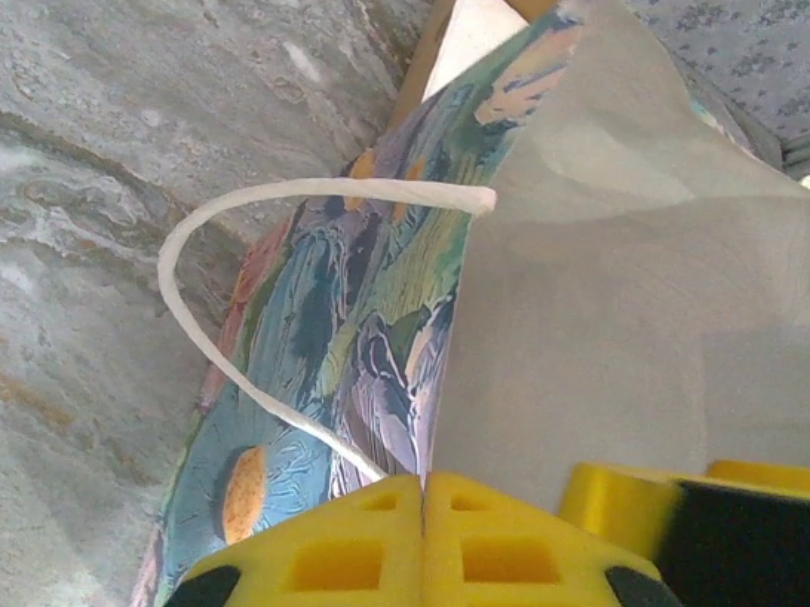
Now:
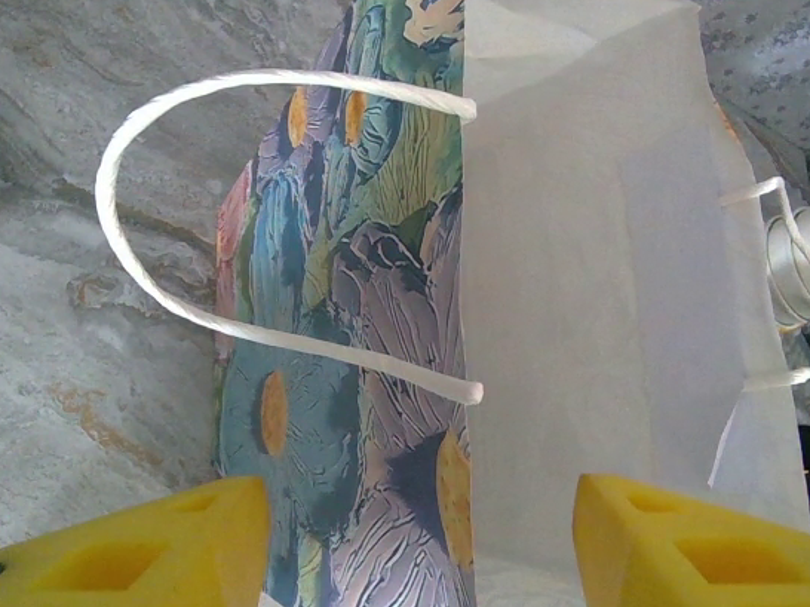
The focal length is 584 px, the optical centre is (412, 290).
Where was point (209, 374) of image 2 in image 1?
[135, 328]
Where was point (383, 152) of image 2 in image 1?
moved
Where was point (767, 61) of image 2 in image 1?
[752, 41]
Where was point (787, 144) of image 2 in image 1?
[764, 132]
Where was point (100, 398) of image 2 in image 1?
[0, 345]
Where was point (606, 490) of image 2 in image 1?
on the gripper
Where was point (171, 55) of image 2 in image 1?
out of view
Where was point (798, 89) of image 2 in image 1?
[780, 74]
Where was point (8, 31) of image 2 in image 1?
out of view
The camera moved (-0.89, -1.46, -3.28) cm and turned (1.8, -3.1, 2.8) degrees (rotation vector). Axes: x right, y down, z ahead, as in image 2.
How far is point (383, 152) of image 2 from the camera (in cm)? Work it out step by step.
Match in image 1: it moved, so can't triangulate
Estimated depth ≈ 16.6 cm
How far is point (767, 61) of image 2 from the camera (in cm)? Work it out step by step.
Match in image 1: (752, 41)
Lens distortion: small
Without the rotation = (752, 41) rotated by (-1.8, 3.1, -2.8) degrees = (778, 37)
Parallax in y = 37 − 61 = -24 px
Pixels from centre = 37 − 290 = -253 px
Depth = (focal length × move down − pixels from centre × move ahead) ÷ parallax = (584 × (-1.46) − (-253) × (-3.28)) ÷ (-24) = (-852.64 − 829.84) ÷ (-24) = -1682.48 ÷ (-24) = 70.1 cm
